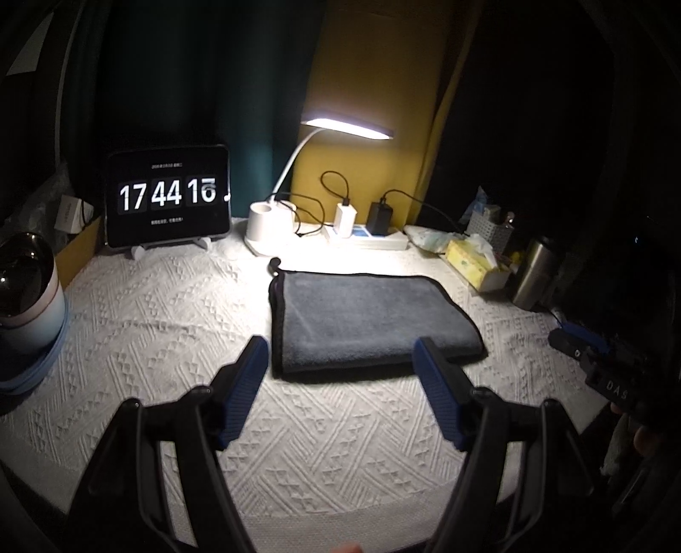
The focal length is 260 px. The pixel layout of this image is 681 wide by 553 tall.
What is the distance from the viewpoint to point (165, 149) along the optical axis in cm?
36.5

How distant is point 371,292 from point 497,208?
1.440 ft

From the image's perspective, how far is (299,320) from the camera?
31.7 cm

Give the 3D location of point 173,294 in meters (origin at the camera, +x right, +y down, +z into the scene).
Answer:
(-0.236, 0.027, 0.316)

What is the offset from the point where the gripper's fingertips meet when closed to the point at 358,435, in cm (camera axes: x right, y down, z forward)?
(2.0, 12.4, 9.3)

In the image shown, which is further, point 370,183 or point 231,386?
point 370,183

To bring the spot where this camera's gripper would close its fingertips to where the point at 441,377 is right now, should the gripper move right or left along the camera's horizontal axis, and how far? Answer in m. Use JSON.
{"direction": "right", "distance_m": 0.037}

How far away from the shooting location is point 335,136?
0.468 meters

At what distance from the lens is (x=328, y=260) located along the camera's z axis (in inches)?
19.14

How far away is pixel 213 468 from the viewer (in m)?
0.046

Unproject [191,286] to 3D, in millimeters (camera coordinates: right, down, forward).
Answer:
(-217, 17, 341)

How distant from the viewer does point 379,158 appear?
19.73 inches

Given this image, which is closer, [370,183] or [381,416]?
[381,416]

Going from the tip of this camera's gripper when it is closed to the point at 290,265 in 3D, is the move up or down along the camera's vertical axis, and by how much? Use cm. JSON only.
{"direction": "up", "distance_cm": 5.2}

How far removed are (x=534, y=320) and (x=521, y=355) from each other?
14.8cm

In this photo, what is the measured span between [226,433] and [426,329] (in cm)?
32.3

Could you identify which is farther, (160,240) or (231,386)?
(160,240)

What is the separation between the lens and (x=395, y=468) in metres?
0.195

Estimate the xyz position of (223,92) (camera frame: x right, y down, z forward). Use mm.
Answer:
(-220, -348, 369)

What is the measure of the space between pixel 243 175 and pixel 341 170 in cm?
20.3

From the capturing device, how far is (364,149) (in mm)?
489

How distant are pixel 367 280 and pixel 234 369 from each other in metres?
0.368

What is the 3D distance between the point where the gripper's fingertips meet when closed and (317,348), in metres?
0.159

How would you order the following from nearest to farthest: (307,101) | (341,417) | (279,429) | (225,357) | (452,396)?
(452,396), (279,429), (341,417), (225,357), (307,101)

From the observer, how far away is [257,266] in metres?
0.420

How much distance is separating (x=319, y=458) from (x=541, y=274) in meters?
0.520

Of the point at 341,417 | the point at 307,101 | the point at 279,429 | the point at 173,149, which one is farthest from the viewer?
the point at 307,101
